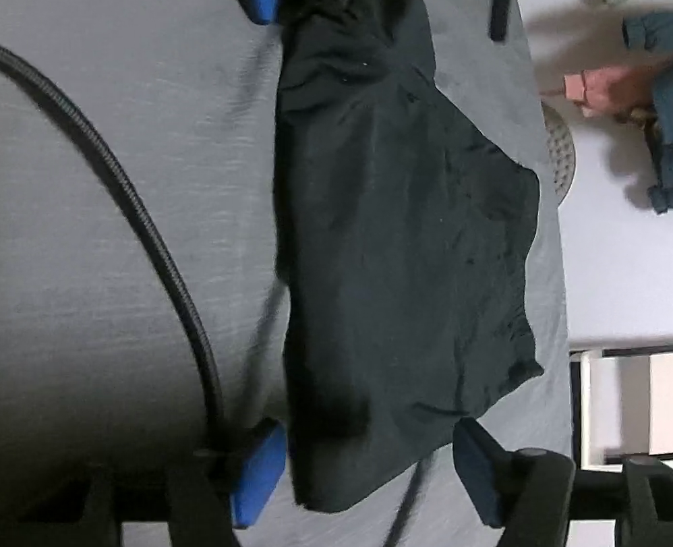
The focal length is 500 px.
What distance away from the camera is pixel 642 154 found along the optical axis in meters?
1.354

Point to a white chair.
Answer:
(672, 405)

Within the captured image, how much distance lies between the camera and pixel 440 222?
0.758ft

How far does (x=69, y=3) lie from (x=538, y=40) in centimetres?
161.6

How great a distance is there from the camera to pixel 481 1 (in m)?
0.398

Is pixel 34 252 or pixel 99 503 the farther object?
pixel 34 252

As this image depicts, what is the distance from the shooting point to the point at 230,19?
14.5 centimetres

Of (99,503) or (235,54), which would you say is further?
(235,54)

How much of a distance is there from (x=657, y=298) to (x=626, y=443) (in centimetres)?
46.8

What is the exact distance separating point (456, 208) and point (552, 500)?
0.649 feet

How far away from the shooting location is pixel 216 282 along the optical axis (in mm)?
135

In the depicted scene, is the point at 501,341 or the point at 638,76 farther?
the point at 638,76

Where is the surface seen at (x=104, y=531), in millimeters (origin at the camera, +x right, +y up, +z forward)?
(-35, -37, 61)

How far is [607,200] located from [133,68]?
161.5cm

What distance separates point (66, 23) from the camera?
0.325ft

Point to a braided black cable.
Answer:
[134,204]

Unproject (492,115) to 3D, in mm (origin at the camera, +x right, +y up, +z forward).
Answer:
(116, 122, 354)

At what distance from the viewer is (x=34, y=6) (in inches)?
3.61

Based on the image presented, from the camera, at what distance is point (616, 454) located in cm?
131.1
